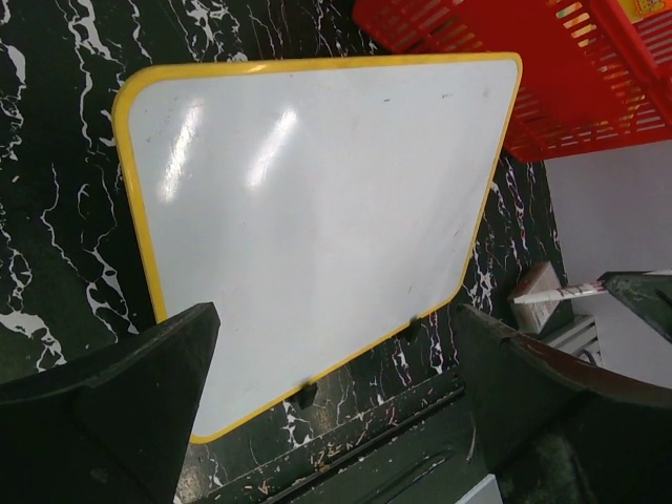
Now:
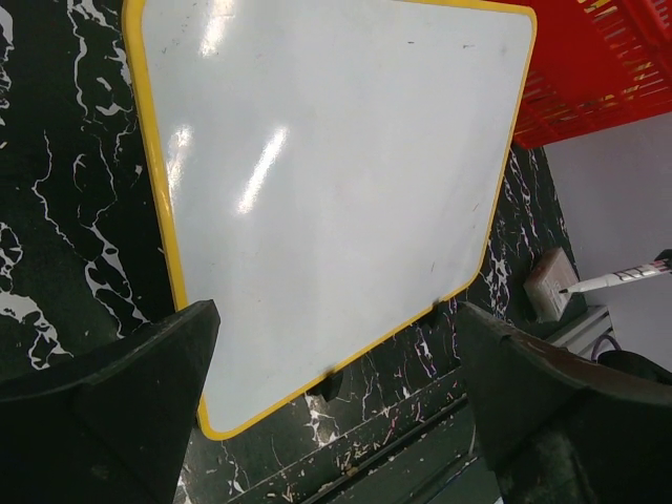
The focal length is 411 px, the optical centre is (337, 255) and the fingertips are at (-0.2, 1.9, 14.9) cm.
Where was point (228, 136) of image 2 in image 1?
[208, 197]
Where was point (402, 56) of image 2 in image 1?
[380, 112]
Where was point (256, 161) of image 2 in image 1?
[236, 208]
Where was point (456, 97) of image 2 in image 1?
[434, 140]
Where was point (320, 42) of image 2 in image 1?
[296, 112]
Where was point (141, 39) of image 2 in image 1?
[127, 131]
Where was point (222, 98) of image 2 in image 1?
[202, 169]
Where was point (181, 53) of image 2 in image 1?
[164, 139]
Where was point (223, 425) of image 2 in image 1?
[204, 431]
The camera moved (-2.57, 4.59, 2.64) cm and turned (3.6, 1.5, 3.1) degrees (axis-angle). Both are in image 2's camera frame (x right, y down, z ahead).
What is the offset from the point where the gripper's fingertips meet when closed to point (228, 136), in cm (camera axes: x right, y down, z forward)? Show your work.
In image 1: (208, 197)
Lens distortion: small
Without the rotation = (208, 197) rotated by (-3.6, -1.5, -3.1) degrees = (195, 230)
Disparity in y = 230 - 136 = 94 px
Pixels from centre = 230 - 255 = -25 px
Depth = (focal length * move down - pixels from centre * move ahead) / disparity = (411 * 4.59 - (-25) * 2.64) / 94 = (1886.49 - (-66)) / 94 = 1952.49 / 94 = 20.8 cm
Right of the camera = (x - centre x) * depth / focal length = (228 - 337) * 20.8 / 411 = -5.5 cm
Down from the camera = (y - centre y) * depth / focal length = (136 - 255) * 20.8 / 411 = -6.0 cm
From the fingertips = (right, down, depth) - fingertips = (-5.5, -6.0, 20.8) - (-0.2, 1.9, 14.9) = (-5.3, -7.9, 5.9) cm
Would the fingertips close on that exact spot? no
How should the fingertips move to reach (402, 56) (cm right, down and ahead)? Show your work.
In image 1: (380, 112)
Lens distortion: small
Without the rotation = (380, 112) rotated by (-3.6, -1.5, -3.1) degrees = (361, 139)
Disparity in y = 139 - 56 = 83 px
Pixels from centre = 139 - 255 = -116 px
Depth = (focal length * move down - pixels from centre * move ahead) / disparity = (411 * 4.59 - (-116) * 2.64) / 83 = (1886.49 - (-306.24)) / 83 = 2192.73 / 83 = 26.4 cm
Right of the camera ≈ 4.2 cm
Down from the camera ≈ -13.0 cm
From the fingertips = (right, down, depth) - fingertips = (4.2, -13.0, 26.4) - (-0.2, 1.9, 14.9) = (4.4, -14.9, 11.5) cm
Would the fingertips close on that exact spot? no
